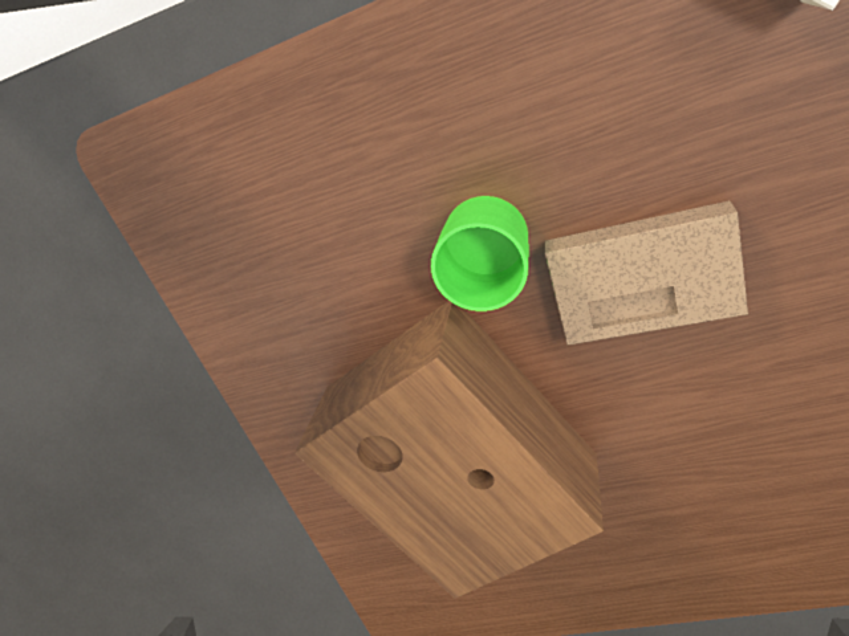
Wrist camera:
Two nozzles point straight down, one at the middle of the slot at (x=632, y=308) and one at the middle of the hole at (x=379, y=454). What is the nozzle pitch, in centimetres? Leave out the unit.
14

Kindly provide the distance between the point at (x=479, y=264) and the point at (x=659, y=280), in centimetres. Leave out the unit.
9

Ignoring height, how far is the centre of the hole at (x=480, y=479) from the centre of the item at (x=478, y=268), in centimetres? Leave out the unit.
11

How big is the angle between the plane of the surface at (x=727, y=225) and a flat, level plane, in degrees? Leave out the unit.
0

